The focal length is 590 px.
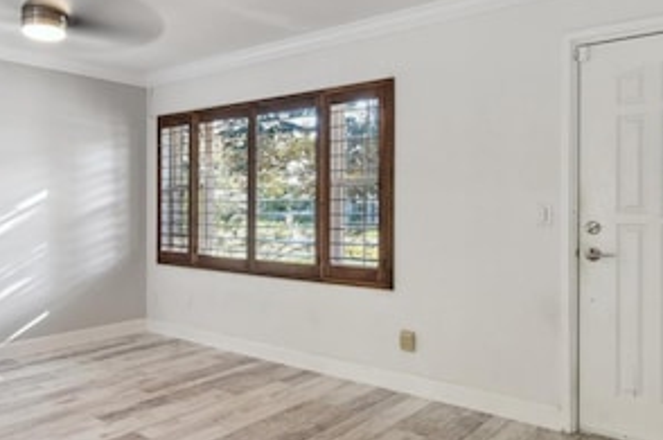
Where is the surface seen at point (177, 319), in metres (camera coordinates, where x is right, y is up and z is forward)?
(-1.50, -0.95, 5.44)

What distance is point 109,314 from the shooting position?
5247mm

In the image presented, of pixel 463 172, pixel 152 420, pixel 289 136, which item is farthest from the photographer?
pixel 289 136

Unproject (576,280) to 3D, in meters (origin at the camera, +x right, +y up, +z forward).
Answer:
(1.30, -0.34, 3.65)

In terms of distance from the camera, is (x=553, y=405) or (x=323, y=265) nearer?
(x=553, y=405)

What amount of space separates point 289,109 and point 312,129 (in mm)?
280

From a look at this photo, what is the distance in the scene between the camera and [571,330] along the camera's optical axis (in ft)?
12.0

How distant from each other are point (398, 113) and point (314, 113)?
0.70 meters

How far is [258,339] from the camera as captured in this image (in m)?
4.89

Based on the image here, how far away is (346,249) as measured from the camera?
4.47 meters

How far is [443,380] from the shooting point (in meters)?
4.03

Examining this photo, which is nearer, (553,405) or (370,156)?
(553,405)

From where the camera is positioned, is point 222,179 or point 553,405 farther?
point 222,179

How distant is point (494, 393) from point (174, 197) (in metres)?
3.21

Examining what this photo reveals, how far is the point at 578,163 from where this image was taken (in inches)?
143

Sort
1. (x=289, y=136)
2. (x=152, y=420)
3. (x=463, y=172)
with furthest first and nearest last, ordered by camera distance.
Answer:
(x=289, y=136), (x=463, y=172), (x=152, y=420)

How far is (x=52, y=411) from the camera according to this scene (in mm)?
3332

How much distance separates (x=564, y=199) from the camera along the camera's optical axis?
3.64 m

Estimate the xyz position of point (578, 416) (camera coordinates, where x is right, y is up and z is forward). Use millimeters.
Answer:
(1310, -1092, 3642)

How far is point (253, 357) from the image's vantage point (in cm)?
485

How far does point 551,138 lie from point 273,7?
185 centimetres

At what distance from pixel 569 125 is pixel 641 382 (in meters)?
1.42

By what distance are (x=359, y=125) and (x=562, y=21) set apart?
4.54 feet
